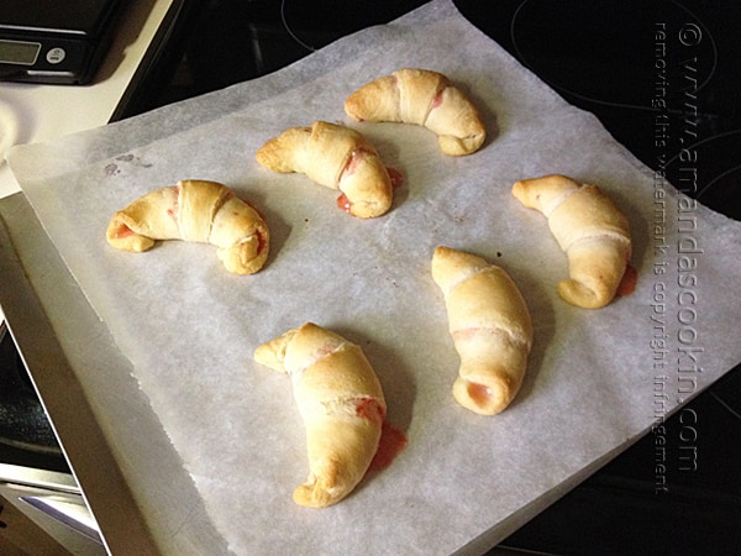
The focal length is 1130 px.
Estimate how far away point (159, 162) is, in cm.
76.6
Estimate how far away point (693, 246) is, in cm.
71.1
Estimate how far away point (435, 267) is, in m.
0.697
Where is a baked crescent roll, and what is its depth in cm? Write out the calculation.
Location: (329, 409)
Edges: (309, 323), (346, 496)
Size in pixels = √((346 - 309)² + (496 - 323)²) = 177 px
Actual size ≈ 9.8 cm
Depth = focal length × actual size / size in pixels = 1130 × 9.8 / 177 = 62.6 cm
